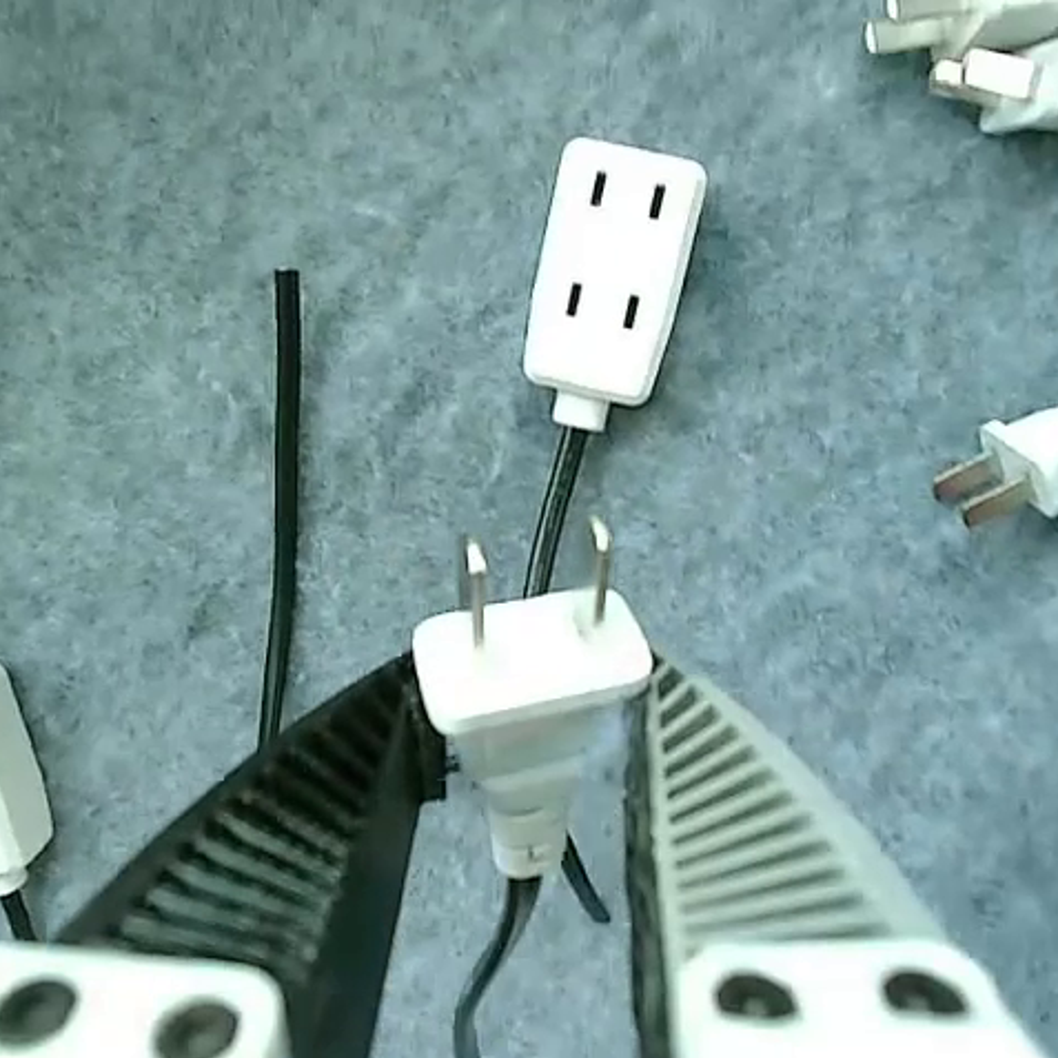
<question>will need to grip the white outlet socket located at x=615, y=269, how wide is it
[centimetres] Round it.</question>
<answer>That'd be about 3 cm.</answer>
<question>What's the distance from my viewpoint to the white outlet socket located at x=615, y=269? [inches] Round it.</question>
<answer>It's about 8 in away.</answer>
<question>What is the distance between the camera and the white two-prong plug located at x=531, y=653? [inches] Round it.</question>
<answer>Around 4 in.</answer>
